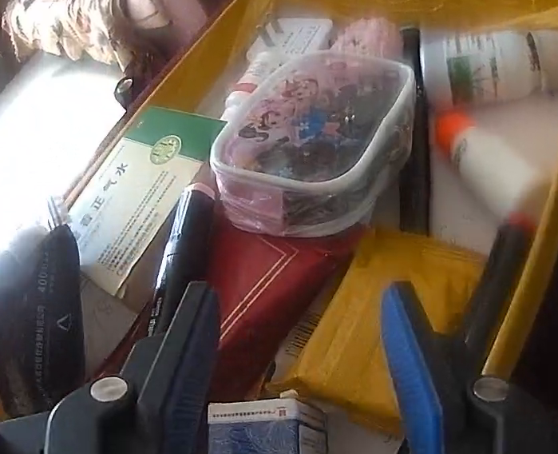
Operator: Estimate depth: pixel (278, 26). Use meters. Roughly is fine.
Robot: The camera is 0.29 meters from pixel (278, 26).
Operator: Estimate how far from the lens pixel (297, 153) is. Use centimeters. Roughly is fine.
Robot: About 18 centimeters from the camera.
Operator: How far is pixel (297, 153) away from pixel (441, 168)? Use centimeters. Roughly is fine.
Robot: ~7 centimeters
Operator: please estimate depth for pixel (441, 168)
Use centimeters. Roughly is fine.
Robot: 21 centimeters.
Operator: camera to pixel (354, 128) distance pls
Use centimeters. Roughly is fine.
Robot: Roughly 18 centimeters.
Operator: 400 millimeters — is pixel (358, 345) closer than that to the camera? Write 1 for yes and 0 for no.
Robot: 1
